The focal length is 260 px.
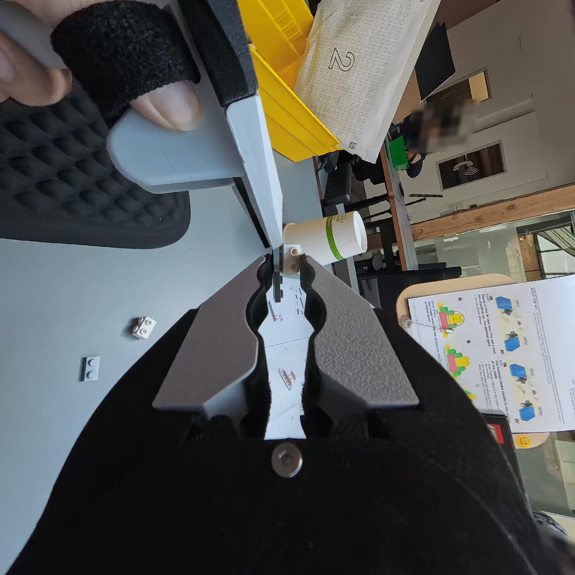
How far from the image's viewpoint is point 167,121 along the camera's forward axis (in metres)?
0.09

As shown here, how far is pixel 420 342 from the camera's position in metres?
0.53

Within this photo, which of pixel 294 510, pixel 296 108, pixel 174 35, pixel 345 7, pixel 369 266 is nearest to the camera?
pixel 294 510

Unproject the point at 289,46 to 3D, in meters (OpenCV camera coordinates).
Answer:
(0.004, -0.439, 0.458)

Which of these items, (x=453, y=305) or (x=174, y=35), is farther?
(x=453, y=305)

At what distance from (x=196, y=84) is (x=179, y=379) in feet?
0.34

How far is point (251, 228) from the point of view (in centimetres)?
36.7

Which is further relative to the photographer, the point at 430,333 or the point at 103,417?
the point at 430,333

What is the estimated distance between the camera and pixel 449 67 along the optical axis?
1461 mm

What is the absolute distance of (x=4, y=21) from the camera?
0.264 feet

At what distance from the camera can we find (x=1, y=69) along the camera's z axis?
3.35 inches

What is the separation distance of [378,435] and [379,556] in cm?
2.4

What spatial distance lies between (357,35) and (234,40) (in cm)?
46.2

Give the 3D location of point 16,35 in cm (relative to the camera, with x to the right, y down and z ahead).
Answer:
(-8.9, -8.3, 8.3)

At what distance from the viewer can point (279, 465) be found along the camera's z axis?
0.172ft

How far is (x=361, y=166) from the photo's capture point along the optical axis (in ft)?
5.95

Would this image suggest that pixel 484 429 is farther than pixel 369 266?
No

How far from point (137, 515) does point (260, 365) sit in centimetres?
3.9

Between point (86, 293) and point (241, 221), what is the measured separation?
0.20m

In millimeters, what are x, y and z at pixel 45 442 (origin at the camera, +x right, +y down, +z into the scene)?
(-147, 94, 162)

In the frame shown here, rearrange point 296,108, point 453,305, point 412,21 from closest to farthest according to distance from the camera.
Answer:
point 296,108 → point 412,21 → point 453,305

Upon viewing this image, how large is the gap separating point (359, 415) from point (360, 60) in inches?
20.81

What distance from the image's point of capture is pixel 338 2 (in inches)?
15.68
